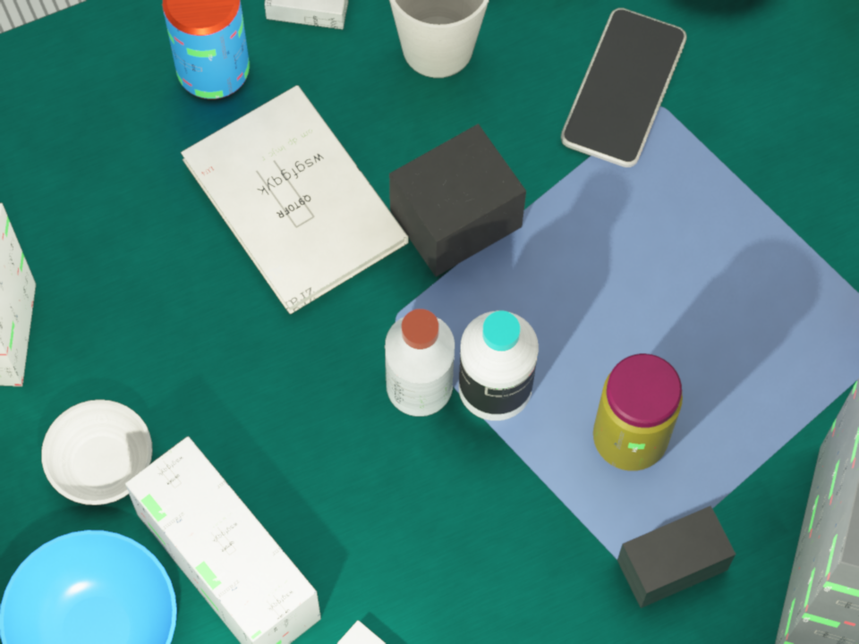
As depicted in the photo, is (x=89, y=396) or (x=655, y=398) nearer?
(x=655, y=398)

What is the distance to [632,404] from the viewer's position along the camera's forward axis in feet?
5.49

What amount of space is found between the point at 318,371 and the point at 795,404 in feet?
1.34

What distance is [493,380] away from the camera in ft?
5.61

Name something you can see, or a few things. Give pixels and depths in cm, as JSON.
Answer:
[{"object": "bowl", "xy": [96, 451], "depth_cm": 177.8}]

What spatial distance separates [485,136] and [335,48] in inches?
7.82

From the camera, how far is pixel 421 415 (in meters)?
1.79

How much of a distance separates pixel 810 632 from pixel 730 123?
1.665ft

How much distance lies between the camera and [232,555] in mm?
1659

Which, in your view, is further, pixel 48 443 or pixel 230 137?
pixel 230 137

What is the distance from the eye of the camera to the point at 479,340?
170.4cm

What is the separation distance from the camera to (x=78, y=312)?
183.0 centimetres

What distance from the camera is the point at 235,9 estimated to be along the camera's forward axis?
180.7 cm

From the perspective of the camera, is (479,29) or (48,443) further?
(479,29)

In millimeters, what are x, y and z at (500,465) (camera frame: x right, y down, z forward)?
(60, 121, 1781)

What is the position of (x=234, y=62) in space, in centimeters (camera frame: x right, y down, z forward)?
(-17.1, -22.9, 186.4)

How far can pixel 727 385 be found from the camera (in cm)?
180.9

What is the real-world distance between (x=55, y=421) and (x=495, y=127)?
0.47 metres
